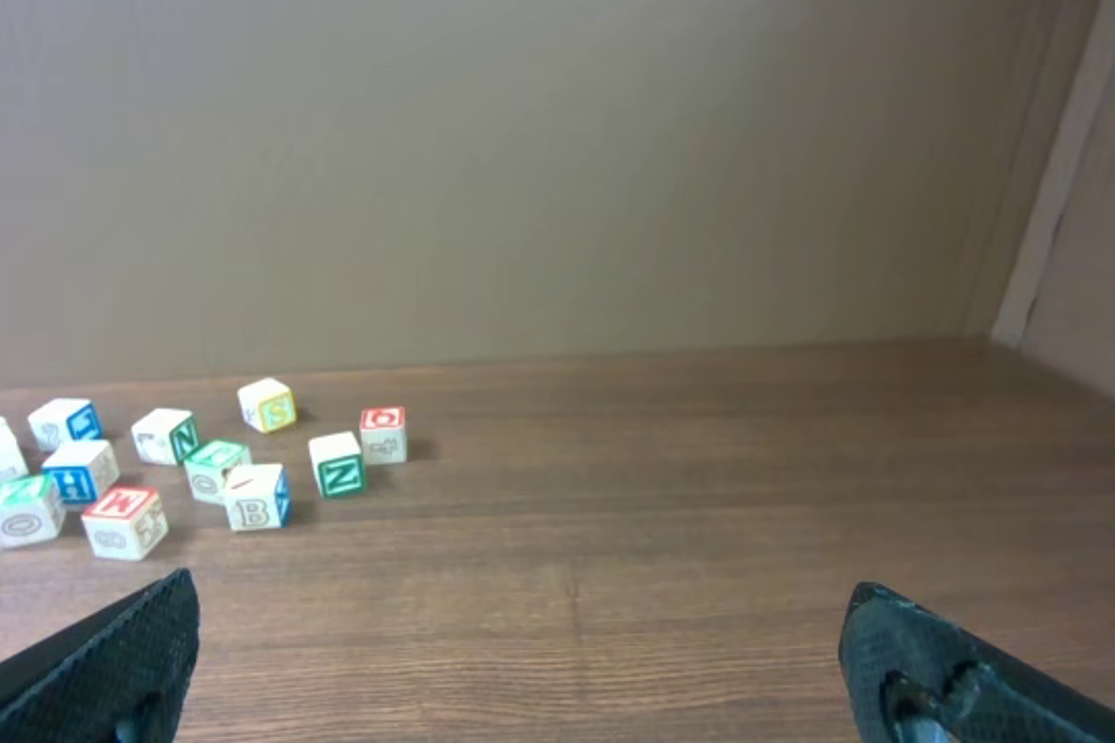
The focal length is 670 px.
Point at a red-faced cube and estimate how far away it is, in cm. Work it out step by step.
Location: (124, 523)
Edges: (125, 488), (125, 558)
Apparent span = 558 - 488 = 70 px
Physical span ≈ 4.1 cm
Distance from the camera = focal length * physical span / apparent span = 670 * 4.1 / 70 = 39.2 cm
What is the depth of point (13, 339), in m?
0.589
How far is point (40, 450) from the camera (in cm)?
50.3
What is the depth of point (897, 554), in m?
0.382
